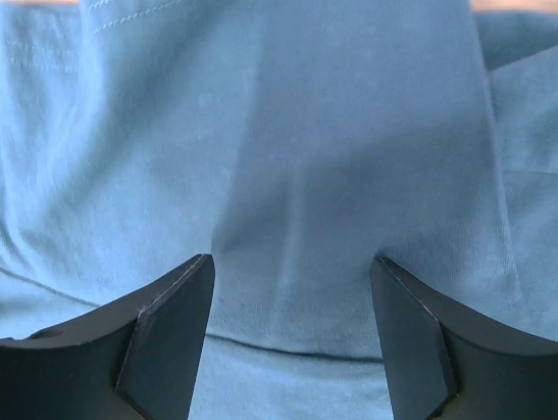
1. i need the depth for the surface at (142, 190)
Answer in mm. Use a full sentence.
The picture puts the surface at (142, 190) at a depth of 160 millimetres.
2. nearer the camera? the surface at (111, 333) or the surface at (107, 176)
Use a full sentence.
Of the surface at (111, 333) and the surface at (107, 176), the lower depth value goes to the surface at (111, 333).
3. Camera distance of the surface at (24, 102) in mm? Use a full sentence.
The picture puts the surface at (24, 102) at a depth of 168 millimetres.
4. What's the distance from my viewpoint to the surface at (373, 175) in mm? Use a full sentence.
The distance between the lens and the surface at (373, 175) is 138 millimetres.
